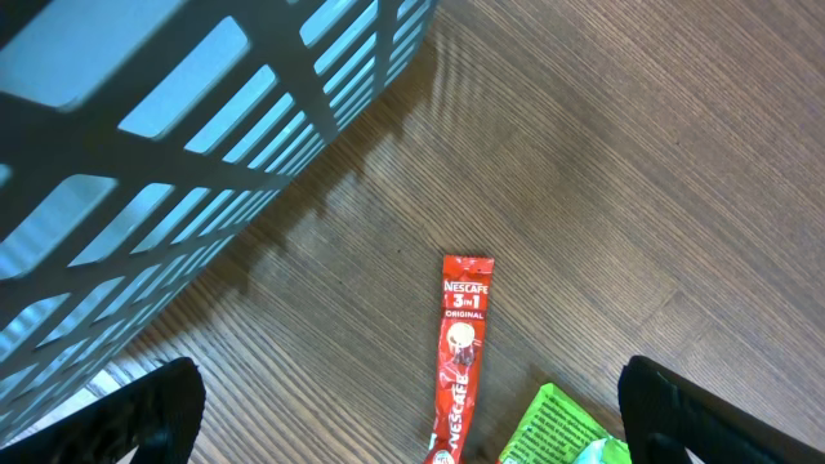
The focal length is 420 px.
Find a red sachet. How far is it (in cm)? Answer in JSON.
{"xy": [468, 271], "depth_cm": 28.6}
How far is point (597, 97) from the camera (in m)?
0.30
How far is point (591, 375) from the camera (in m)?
0.30
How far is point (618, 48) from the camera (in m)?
0.30
